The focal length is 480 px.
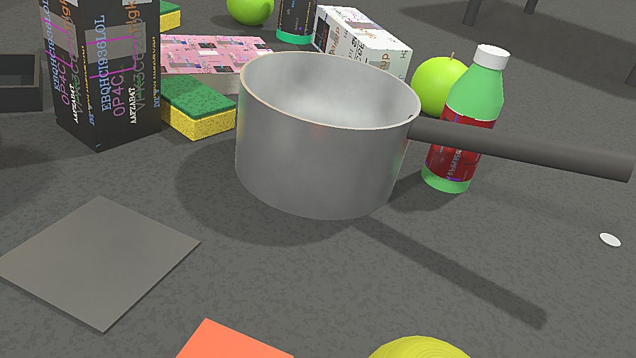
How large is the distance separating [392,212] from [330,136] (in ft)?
0.39

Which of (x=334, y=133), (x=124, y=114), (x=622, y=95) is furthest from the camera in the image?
(x=622, y=95)

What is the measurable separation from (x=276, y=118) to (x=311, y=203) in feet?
0.27

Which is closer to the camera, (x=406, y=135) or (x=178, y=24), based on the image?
(x=406, y=135)

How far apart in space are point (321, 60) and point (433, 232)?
0.715 feet

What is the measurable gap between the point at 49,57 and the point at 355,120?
31.1 cm

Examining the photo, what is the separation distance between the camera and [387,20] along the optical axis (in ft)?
3.47

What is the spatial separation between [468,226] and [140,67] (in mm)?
347

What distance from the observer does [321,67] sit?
52.0 cm

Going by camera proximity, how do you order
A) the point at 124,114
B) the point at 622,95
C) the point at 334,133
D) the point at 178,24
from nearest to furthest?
the point at 334,133 → the point at 124,114 → the point at 178,24 → the point at 622,95

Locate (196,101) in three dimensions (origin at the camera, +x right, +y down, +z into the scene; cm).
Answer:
(-12.9, -8.2, 50.7)

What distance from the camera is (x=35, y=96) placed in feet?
1.60

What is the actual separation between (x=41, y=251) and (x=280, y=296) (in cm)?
17.2

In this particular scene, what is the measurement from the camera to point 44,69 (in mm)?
578

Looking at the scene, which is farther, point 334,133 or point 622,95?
point 622,95

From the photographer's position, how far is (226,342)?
24.6 centimetres

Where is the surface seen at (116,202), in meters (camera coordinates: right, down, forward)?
(-0.168, 0.020, 0.396)

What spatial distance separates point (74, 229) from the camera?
0.36 m

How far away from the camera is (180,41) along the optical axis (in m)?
0.65

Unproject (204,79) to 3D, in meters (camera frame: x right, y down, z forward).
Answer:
(-0.140, -0.122, 0.586)

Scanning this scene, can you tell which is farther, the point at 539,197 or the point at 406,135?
the point at 539,197

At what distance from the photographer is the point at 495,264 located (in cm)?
41.9

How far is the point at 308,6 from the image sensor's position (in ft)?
2.58
